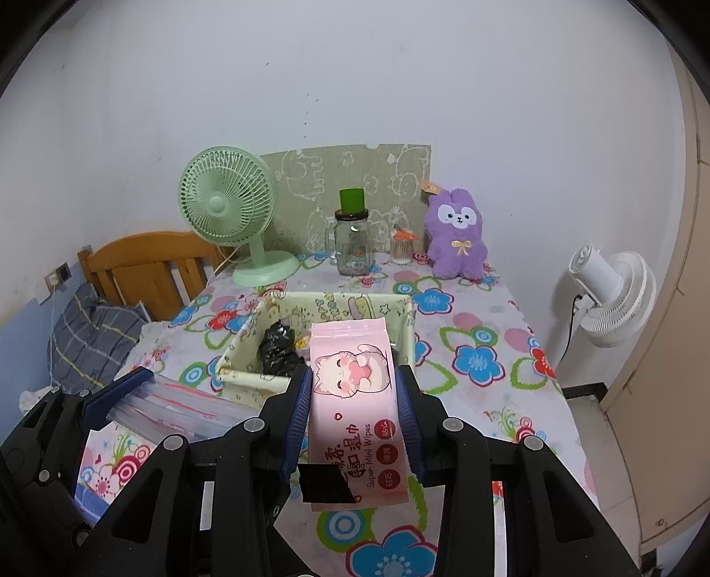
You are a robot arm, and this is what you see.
- Next: the storage box near (x=249, y=376) or the spot at (x=521, y=103), which is closer to the camera? Format: JSON
- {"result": "storage box near (x=249, y=376)"}
- Based on this photo, what's the distance between the storage box near (x=249, y=376) and the spot at (x=285, y=172) (centimetres)? Format: JSON
- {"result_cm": 57.0}
- How far does the camera sit from the spot at (x=514, y=420) (centimetres)? Format: JSON
- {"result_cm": 27.0}
- Where along the depth axis is the spot at (x=330, y=137), counting from the camera (centimetres)? Format: JSON
- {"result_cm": 57.1}
